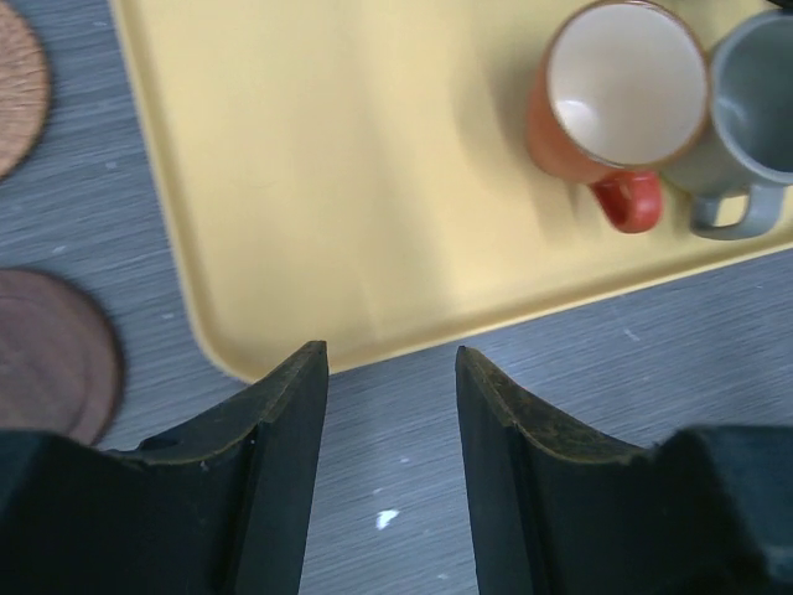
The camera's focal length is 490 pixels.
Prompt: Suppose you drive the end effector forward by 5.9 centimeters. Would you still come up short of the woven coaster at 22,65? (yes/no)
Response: yes

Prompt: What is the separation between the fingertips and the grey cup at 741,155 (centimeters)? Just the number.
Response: 15.3

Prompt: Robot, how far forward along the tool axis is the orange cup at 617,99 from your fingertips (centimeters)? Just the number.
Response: 11.9

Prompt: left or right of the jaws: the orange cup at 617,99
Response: right

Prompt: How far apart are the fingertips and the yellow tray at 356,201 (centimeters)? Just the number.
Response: 9.3

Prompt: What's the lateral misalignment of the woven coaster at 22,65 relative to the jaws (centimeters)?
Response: left by 15.5

